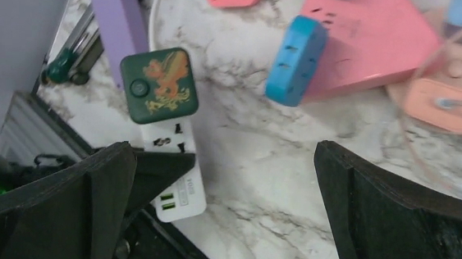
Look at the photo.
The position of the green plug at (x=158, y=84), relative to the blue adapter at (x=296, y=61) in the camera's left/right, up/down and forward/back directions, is 10 centimetres to the left, 1 centimetre down and 4 centimetres forward.
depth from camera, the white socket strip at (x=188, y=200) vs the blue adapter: farther
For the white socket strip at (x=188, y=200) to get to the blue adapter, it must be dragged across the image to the right.
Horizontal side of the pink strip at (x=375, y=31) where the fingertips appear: left
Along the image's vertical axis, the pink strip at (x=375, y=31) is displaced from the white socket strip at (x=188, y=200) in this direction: up.
